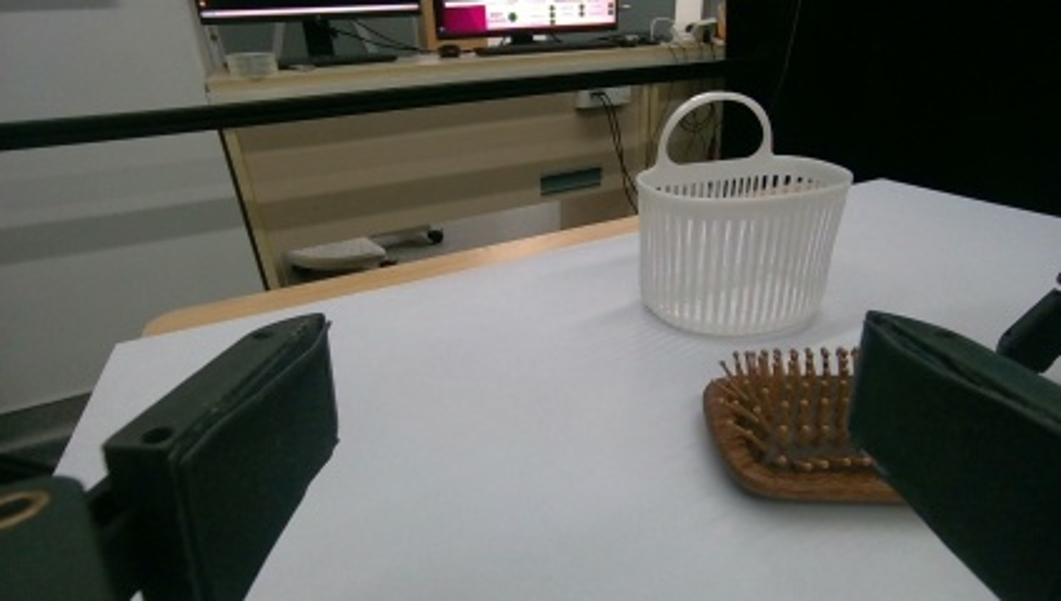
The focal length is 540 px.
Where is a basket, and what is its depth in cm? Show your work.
Pixel: (741, 214)
Endpoints: (638, 193), (832, 242)
Apparent size = √((832 − 638)² + (242 − 193)²) = 200 px
True size ≈ 12.3 cm
Distance = focal length × true size / apparent size = 540 × 12.3 / 200 = 33.2 cm
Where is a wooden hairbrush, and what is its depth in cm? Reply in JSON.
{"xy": [774, 406], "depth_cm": 25.5}
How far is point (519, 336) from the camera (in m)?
0.363
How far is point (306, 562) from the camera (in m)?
0.209
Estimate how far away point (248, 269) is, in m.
1.345
